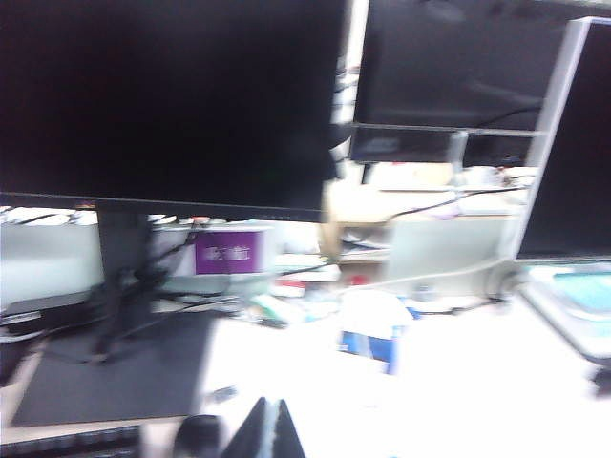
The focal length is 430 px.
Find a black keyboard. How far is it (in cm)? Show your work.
Pixel: (117, 443)
Edge pixels: (25, 441), (139, 441)
Size in pixels = 139 − 25 = 114 px
Actual size ≈ 11.8 cm
Depth = focal length × actual size / size in pixels = 430 × 11.8 / 114 = 44.5 cm
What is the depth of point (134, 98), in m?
0.45
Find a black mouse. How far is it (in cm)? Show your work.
Pixel: (198, 436)
Edge pixels: (176, 436), (219, 436)
Size in pixels = 219 − 176 = 43 px
Actual size ≈ 4.8 cm
Depth = focal length × actual size / size in pixels = 430 × 4.8 / 43 = 48.0 cm
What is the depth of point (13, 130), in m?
0.46
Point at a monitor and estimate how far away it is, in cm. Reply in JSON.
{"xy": [567, 218], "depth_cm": 60.7}
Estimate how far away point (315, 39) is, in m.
0.43
